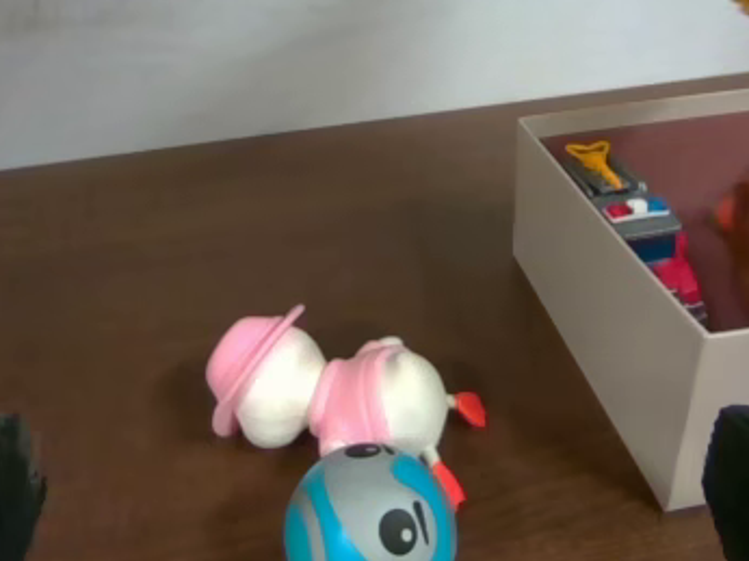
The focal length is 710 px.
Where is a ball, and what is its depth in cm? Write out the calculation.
Pixel: (369, 514)
Opposite edges: (286, 515), (453, 515)
Apparent size = 453 − 286 = 167 px
True size ≈ 5.5 cm
Distance from the camera = focal length × true size ÷ apparent size = 710 × 5.5 ÷ 167 = 23.4 cm
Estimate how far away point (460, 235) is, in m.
0.466
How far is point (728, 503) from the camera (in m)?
0.091
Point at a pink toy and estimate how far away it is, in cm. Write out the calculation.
Pixel: (369, 399)
Opposite edges: (210, 355), (442, 425)
Apparent size = √((442 − 210)² + (425 − 355)²) = 242 px
True size ≈ 10.3 cm
Distance from the camera = focal length × true size ÷ apparent size = 710 × 10.3 ÷ 242 = 30.2 cm
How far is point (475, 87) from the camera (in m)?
0.648
